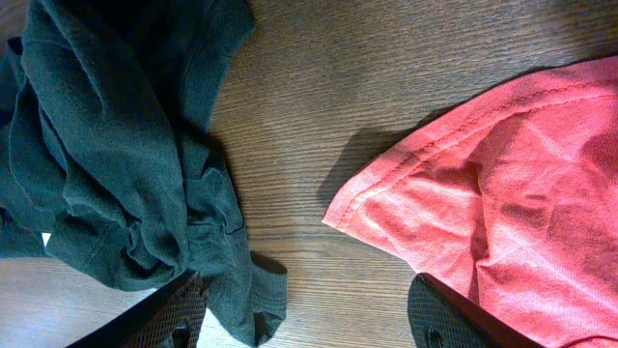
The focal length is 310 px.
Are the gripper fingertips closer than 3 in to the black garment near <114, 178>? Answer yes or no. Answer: no
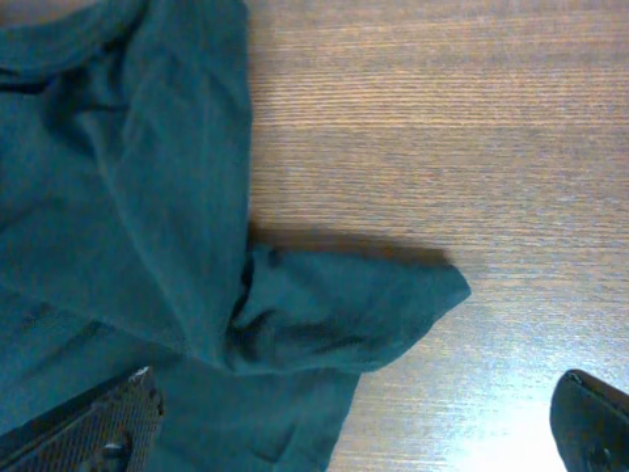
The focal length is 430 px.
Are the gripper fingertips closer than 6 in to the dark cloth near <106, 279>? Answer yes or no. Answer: no
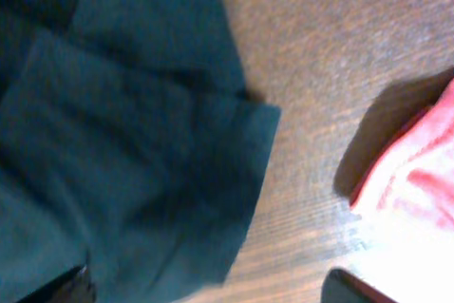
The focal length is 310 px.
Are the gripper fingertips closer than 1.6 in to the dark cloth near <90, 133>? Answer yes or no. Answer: no
